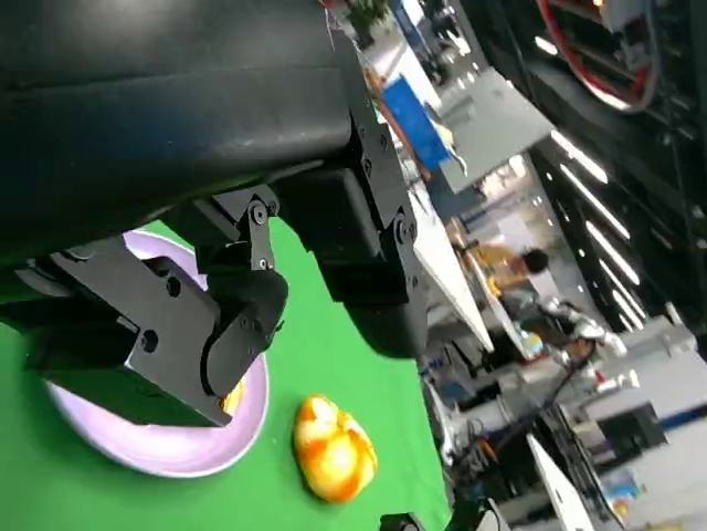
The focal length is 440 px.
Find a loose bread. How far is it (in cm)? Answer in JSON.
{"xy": [334, 448], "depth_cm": 40.8}
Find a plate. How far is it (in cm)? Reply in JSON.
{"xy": [167, 454], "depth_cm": 29.3}
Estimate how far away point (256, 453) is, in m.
0.372
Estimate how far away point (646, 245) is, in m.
4.781
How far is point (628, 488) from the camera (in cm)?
278.0
